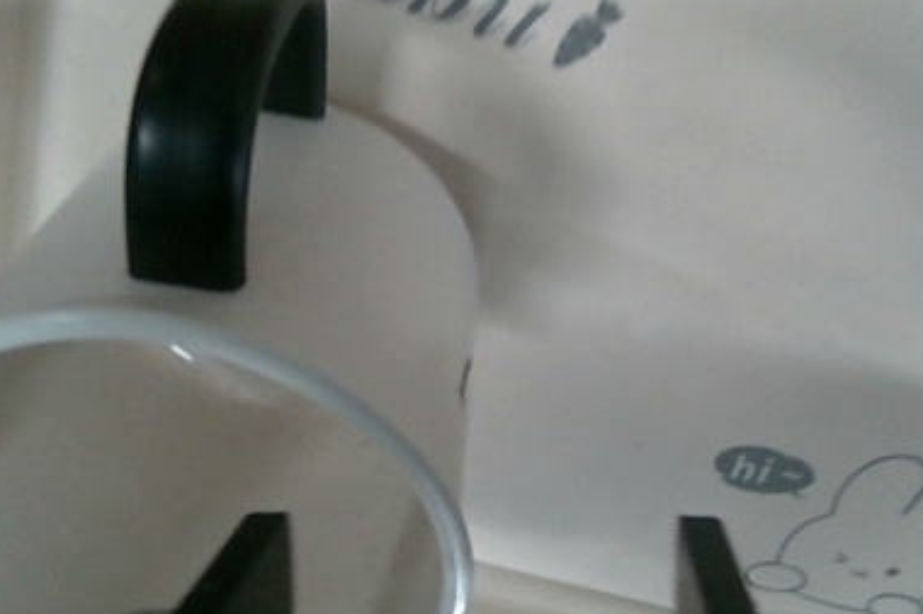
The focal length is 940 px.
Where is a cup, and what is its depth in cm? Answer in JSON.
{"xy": [227, 333], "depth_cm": 12.0}
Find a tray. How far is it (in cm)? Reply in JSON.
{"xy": [897, 253], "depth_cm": 21.2}
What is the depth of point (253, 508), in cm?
19.8
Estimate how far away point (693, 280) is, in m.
0.216
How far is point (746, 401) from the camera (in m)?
0.235
